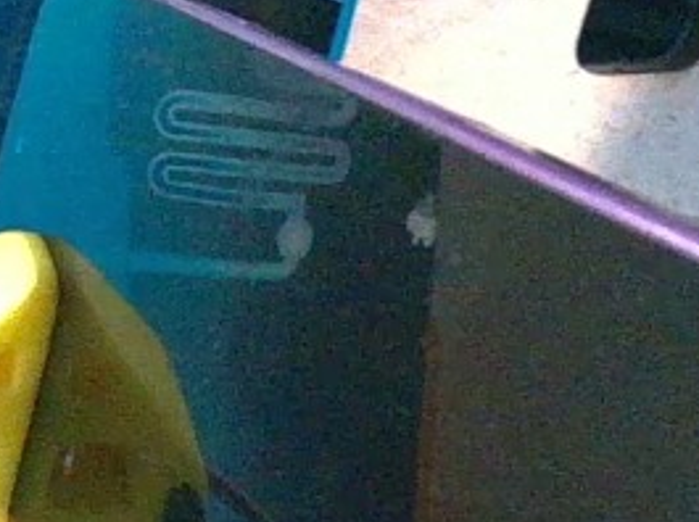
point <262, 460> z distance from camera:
3.7 in.
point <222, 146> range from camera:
4.1 in.
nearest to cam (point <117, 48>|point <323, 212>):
Point <323, 212>.
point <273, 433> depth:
3.6 in.
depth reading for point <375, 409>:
3.1 in.
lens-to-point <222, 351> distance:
4.0 in.
